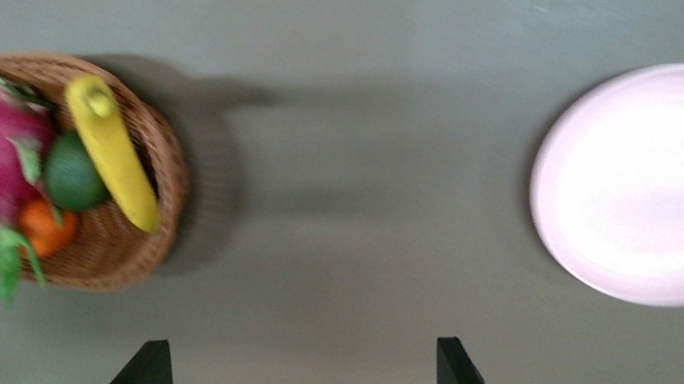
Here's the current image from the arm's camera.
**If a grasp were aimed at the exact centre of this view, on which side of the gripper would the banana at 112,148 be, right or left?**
left

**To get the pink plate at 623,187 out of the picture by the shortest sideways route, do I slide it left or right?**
right

